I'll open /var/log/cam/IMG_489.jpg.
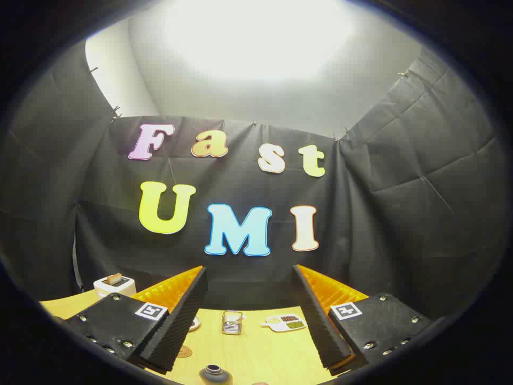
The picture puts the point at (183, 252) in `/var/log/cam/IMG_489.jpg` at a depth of 768 millimeters.
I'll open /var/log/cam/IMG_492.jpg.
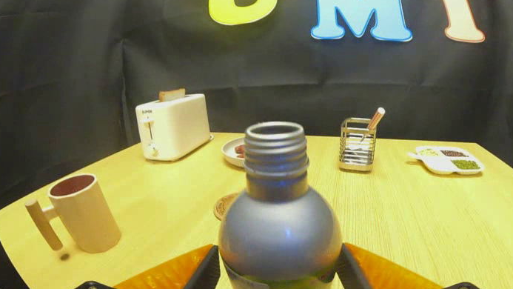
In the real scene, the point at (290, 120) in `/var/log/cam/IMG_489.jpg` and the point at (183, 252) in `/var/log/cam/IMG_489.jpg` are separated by 2361 millimeters, point to point.
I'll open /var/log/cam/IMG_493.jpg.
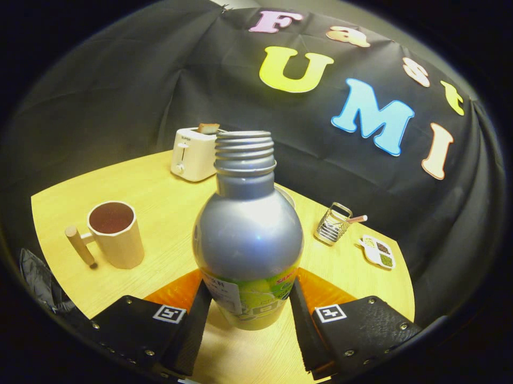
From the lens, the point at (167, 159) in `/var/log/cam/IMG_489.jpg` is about 977 millimeters away.
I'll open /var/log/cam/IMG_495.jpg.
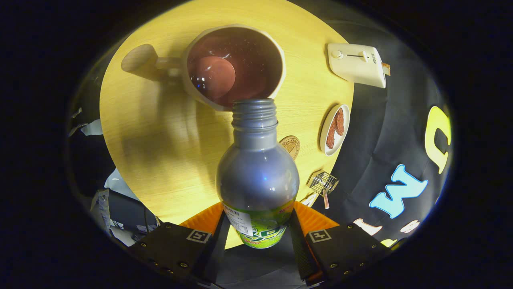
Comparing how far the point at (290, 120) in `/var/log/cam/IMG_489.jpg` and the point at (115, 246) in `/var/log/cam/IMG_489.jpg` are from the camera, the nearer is the point at (115, 246) in `/var/log/cam/IMG_489.jpg`.
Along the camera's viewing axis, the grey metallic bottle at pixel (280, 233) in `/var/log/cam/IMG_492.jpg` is 95 millimeters out.
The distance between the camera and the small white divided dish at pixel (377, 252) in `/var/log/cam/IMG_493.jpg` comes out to 413 millimeters.
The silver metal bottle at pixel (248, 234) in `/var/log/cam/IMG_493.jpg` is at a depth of 74 millimeters.
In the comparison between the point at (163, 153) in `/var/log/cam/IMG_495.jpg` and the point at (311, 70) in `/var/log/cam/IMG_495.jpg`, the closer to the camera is the point at (163, 153) in `/var/log/cam/IMG_495.jpg`.
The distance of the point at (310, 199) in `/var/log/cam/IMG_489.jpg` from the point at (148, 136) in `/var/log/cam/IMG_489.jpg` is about 1214 millimeters.
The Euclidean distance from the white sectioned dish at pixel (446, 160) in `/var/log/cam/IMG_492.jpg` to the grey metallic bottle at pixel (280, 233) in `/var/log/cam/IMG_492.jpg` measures 481 millimeters.
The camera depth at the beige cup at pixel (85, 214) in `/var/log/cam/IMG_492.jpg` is 236 millimeters.
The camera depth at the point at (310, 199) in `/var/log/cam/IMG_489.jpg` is 988 millimeters.
